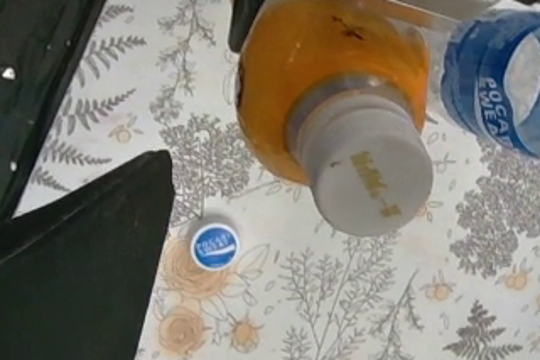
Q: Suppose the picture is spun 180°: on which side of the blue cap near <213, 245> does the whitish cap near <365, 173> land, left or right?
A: Left.
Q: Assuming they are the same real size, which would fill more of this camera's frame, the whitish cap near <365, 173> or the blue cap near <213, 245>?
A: The whitish cap.
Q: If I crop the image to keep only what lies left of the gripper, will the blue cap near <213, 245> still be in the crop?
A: Yes.
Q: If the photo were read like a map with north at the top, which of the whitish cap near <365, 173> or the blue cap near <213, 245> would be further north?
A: The whitish cap.
